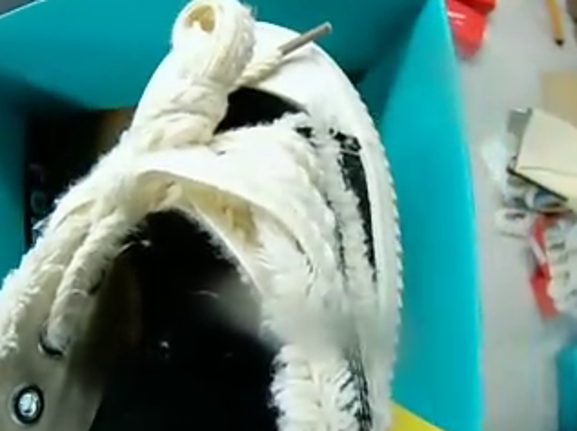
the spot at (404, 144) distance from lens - 199 mm
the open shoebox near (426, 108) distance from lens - 177 mm
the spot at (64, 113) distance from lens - 276 mm
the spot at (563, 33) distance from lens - 1230 mm
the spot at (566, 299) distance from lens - 944 mm
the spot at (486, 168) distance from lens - 1064 mm
